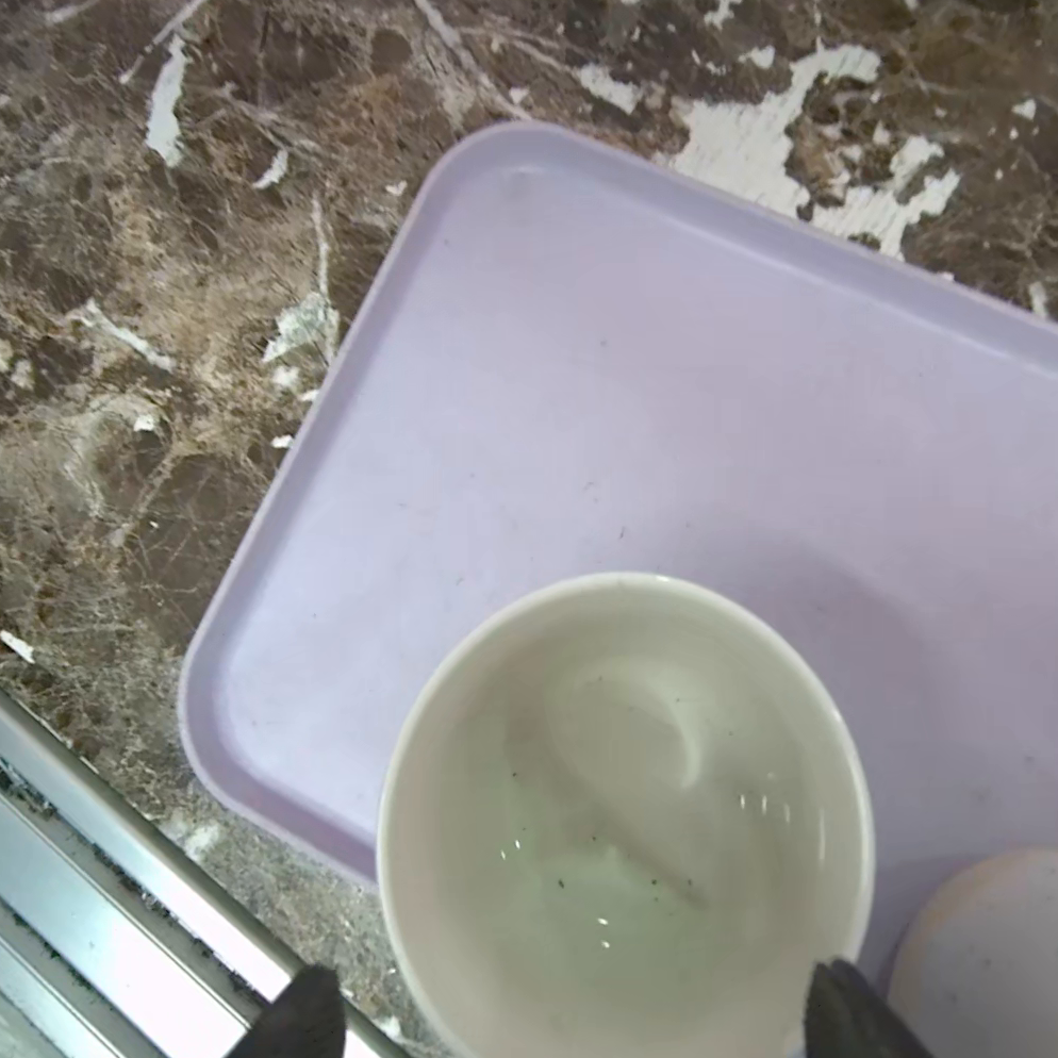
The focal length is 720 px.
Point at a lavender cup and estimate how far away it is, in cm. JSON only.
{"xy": [617, 842], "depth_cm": 19.8}
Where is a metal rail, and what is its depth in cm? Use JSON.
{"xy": [21, 842], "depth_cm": 22.6}
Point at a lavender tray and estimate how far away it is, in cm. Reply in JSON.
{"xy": [883, 453], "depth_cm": 21.8}
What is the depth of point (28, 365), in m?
0.25
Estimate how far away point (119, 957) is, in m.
0.22
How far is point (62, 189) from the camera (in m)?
0.26
